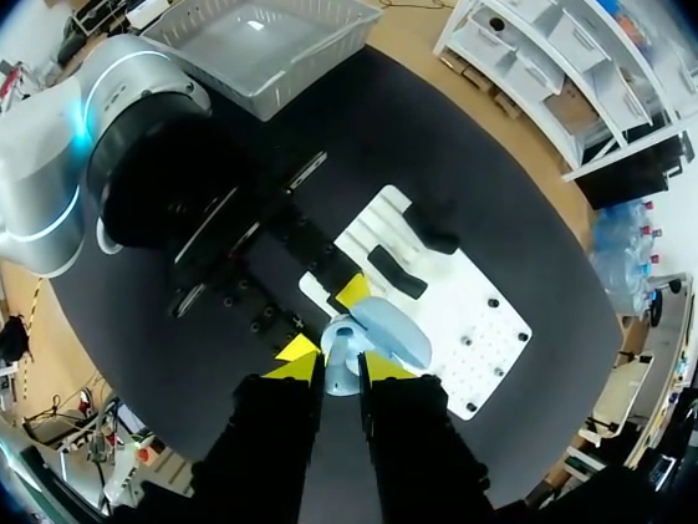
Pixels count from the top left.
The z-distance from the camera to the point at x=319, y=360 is 10 centimetres.
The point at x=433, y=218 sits 30 centimetres from the camera.
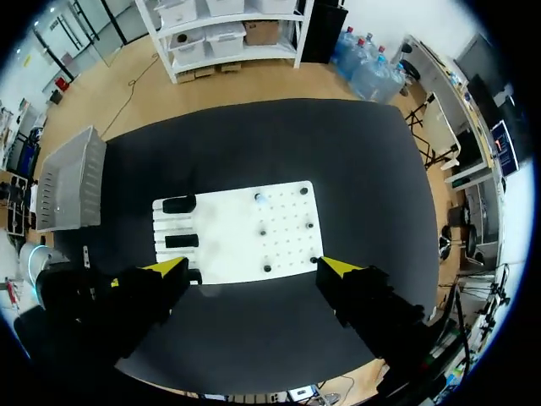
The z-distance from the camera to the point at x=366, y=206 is 31 centimetres.
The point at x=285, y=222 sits 30 centimetres from the camera.
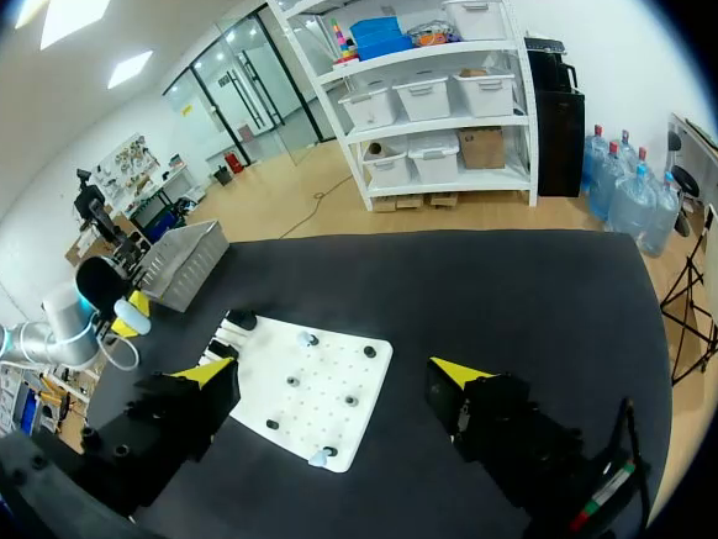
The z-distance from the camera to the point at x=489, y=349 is 25 centimetres.
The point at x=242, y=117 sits 342 centimetres from the camera.
